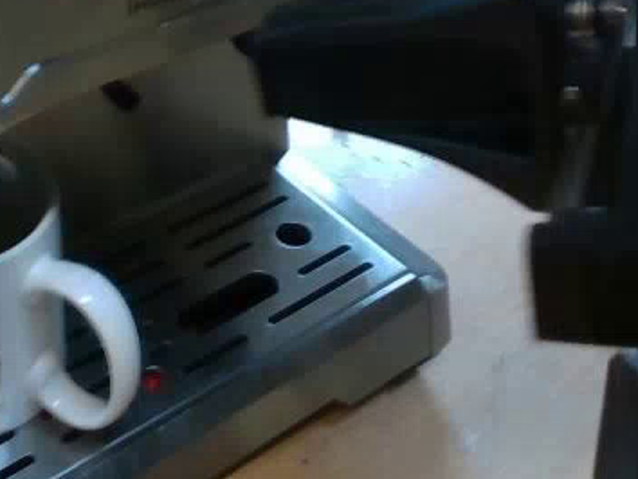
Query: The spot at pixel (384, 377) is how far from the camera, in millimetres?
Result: ~529 millimetres
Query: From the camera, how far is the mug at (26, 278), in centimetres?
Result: ~38.5 centimetres
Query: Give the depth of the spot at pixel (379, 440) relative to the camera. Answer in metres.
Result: ~0.524 metres
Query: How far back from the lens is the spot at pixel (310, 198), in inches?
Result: ~22.2 inches
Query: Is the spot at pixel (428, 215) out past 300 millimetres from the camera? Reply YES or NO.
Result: YES
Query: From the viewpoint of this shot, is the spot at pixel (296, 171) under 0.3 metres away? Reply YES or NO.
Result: NO
